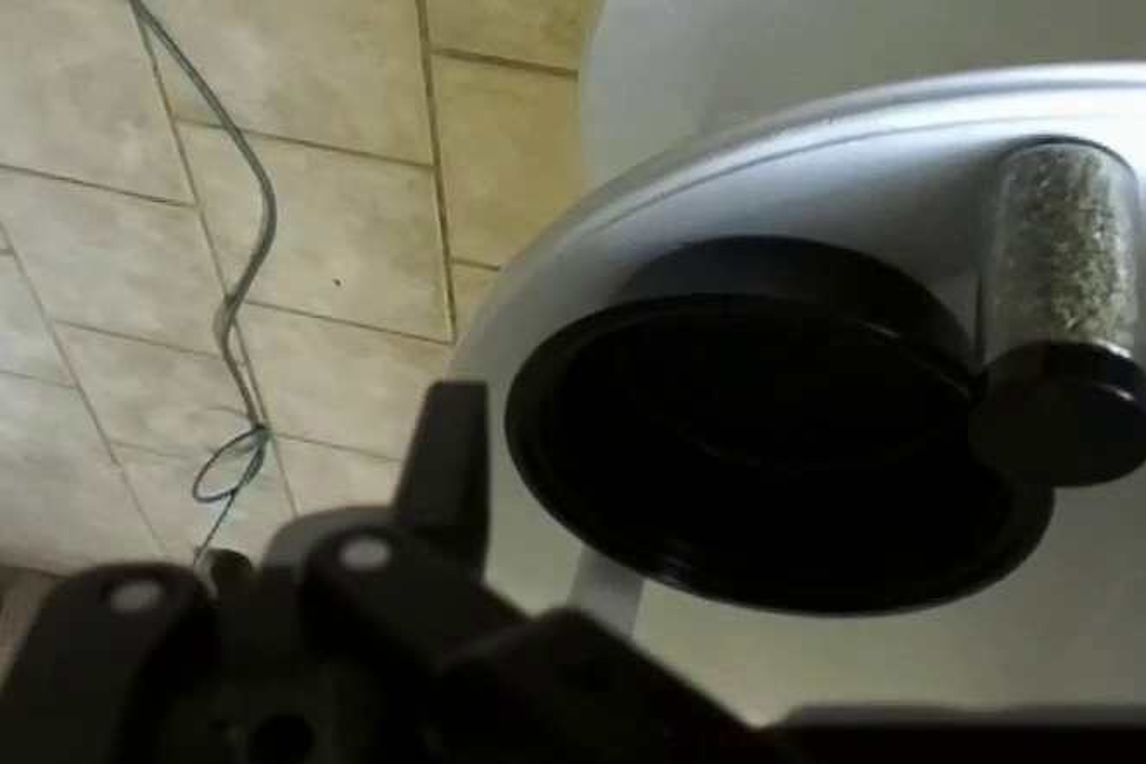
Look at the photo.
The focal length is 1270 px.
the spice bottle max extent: 10 centimeters
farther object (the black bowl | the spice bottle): the black bowl
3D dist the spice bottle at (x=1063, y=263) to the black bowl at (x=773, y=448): 19 centimeters
